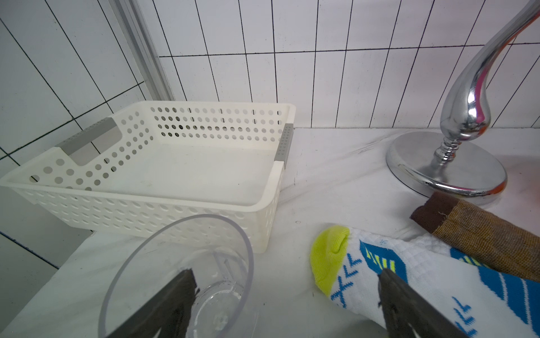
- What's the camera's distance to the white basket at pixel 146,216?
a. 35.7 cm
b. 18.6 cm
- b
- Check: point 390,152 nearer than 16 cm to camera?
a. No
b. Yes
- a
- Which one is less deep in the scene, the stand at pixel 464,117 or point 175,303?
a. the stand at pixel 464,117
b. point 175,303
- b
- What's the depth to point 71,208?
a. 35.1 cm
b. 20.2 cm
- b
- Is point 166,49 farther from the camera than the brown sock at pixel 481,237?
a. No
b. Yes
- b
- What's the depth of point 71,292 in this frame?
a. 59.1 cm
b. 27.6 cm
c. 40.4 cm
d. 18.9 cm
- d
